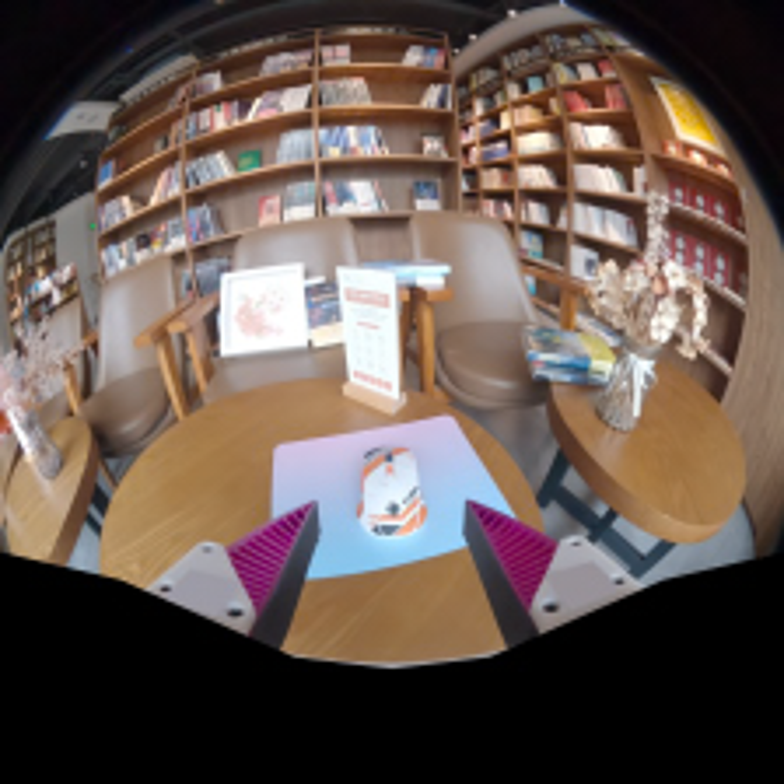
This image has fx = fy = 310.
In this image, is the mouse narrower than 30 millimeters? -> no
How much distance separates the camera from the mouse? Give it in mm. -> 284 millimeters
